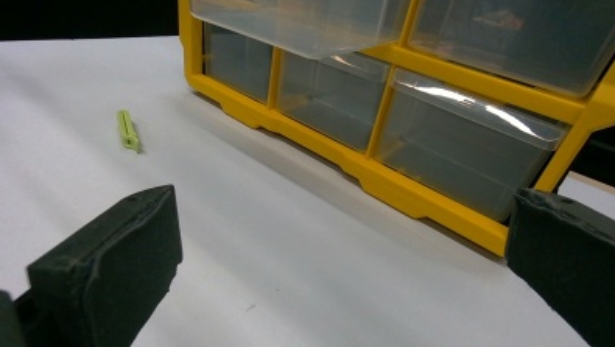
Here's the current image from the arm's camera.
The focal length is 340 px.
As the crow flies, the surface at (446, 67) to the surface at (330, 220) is 13.5 cm.
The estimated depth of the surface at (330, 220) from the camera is 25.9 cm.
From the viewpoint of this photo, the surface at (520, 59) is 20.3 cm away.
